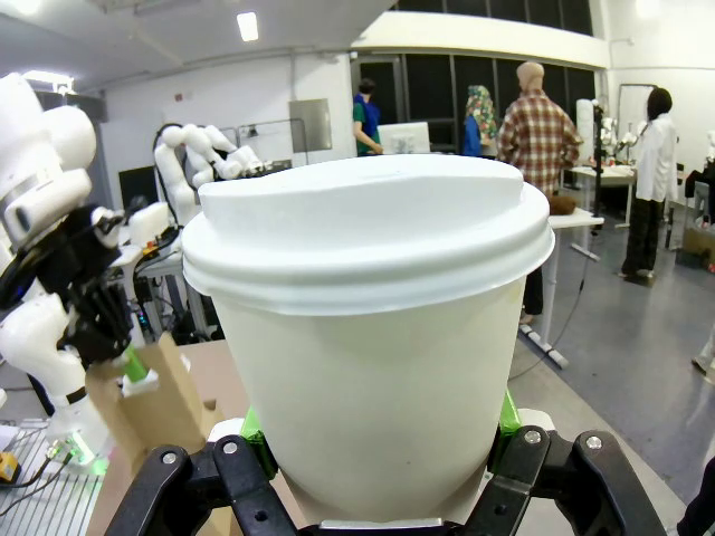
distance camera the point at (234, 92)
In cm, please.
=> Its depth is about 551.4cm.
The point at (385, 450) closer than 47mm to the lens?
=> No
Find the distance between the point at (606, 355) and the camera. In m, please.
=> About 2.222m from the camera.
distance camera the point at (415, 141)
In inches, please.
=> 189.1in from the camera.
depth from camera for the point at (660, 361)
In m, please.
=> 2.041m from the camera.
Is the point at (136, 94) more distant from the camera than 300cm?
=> Yes
